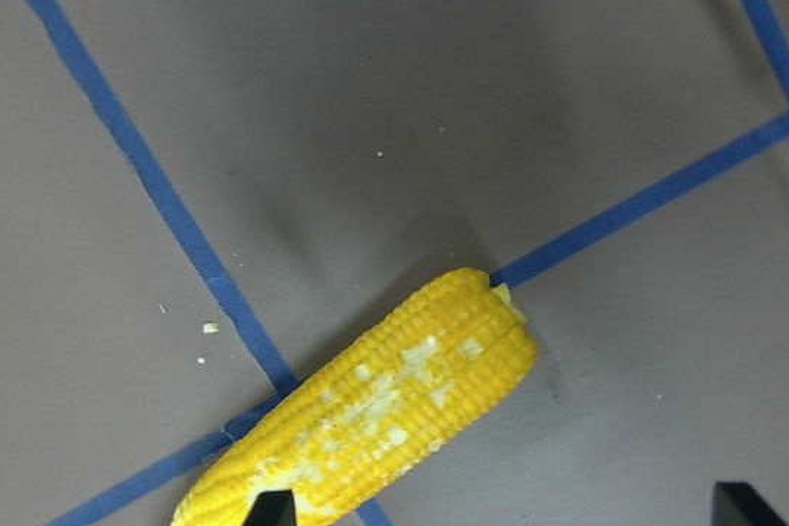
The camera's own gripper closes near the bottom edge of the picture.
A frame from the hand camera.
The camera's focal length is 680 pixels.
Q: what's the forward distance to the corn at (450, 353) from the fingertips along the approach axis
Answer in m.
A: 0.078 m
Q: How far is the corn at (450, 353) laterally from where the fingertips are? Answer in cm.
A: left 1.2 cm
